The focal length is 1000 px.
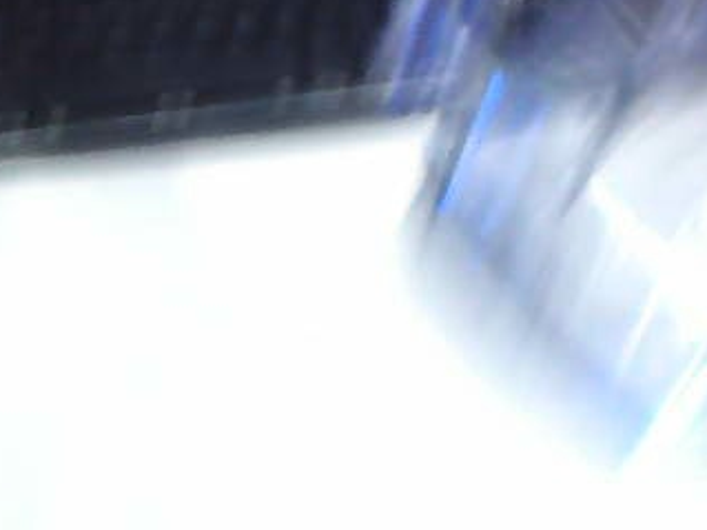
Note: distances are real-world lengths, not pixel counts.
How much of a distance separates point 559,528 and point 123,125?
0.241m

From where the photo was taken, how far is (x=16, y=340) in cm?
37.4

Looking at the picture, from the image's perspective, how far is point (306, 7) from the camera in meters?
0.478

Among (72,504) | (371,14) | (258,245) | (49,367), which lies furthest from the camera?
(371,14)

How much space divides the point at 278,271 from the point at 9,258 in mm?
108

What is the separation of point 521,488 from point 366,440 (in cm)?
5.5

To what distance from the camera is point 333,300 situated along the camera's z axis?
40.3cm

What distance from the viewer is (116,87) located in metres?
0.431

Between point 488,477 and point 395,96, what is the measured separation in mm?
191

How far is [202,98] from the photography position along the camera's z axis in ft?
1.440

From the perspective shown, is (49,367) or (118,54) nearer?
(49,367)

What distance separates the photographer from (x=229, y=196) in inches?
17.35

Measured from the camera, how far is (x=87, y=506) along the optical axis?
330mm

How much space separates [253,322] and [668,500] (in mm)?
162

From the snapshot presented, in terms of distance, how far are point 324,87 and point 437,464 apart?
7.24 inches

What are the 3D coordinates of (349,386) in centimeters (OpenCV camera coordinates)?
(-0.2, 4.5, 37.5)

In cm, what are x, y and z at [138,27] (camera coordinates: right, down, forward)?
(-9.9, -11.0, 45.6)

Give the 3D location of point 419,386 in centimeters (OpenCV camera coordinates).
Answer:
(2.5, 4.5, 37.8)

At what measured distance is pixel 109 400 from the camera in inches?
14.15

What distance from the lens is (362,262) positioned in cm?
42.0

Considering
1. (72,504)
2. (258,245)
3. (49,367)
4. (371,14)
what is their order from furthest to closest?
(371,14) → (258,245) → (49,367) → (72,504)

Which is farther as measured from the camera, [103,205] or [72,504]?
[103,205]
